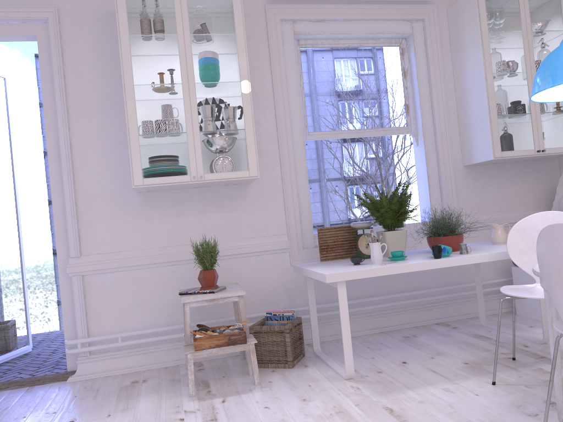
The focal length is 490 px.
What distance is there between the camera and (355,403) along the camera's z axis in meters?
2.42

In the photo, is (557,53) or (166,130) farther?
(166,130)

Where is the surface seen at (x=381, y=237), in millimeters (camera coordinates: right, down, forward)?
(605, 158, 2955)

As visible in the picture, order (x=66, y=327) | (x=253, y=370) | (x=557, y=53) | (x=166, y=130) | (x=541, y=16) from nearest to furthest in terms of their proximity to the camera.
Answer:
(x=557, y=53) → (x=253, y=370) → (x=166, y=130) → (x=66, y=327) → (x=541, y=16)

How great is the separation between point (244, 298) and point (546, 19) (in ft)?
10.5

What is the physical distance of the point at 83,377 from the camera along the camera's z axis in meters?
3.28

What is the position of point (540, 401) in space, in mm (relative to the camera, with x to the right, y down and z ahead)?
(1183, 872, 2225)

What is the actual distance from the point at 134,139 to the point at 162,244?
0.80 m

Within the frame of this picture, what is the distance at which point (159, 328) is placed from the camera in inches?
134

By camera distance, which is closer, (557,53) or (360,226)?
(557,53)

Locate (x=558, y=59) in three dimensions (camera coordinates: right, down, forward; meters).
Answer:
(1.23, -0.67, 2.16)

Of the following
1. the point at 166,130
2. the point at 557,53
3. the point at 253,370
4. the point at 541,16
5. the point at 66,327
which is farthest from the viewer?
the point at 541,16

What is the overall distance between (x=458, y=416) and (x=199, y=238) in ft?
6.84

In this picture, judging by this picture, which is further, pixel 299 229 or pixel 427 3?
pixel 427 3

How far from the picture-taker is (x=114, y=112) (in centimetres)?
345

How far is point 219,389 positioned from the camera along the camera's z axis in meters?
2.82

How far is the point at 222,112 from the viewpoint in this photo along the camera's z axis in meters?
3.22

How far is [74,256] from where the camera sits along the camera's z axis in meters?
3.34

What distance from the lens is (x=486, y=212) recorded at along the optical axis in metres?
4.09

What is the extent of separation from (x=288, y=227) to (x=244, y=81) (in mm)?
1118

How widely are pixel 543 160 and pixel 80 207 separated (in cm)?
379

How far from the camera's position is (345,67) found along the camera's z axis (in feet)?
13.2

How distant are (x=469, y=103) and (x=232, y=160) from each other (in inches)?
79.2
